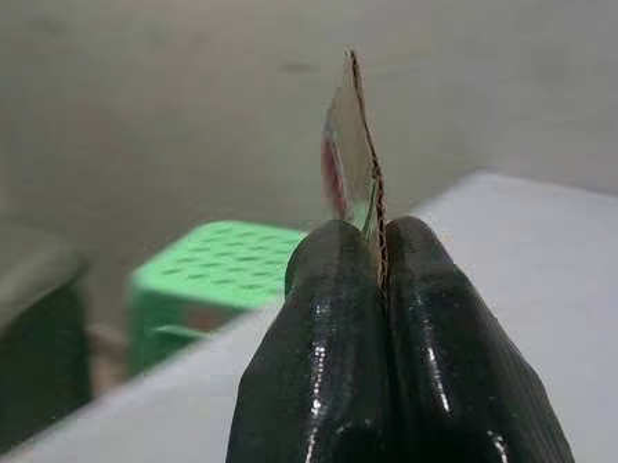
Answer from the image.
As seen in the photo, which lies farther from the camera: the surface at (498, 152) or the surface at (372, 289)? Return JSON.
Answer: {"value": "surface at (498, 152)"}
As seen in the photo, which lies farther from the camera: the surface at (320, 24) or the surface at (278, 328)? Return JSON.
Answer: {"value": "surface at (320, 24)"}
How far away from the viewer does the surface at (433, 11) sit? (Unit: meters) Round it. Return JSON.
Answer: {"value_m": 0.83}
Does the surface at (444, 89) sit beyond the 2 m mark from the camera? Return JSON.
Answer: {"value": false}
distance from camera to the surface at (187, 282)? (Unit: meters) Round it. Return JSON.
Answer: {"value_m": 0.80}
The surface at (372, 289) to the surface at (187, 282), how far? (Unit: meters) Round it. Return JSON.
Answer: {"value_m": 0.76}
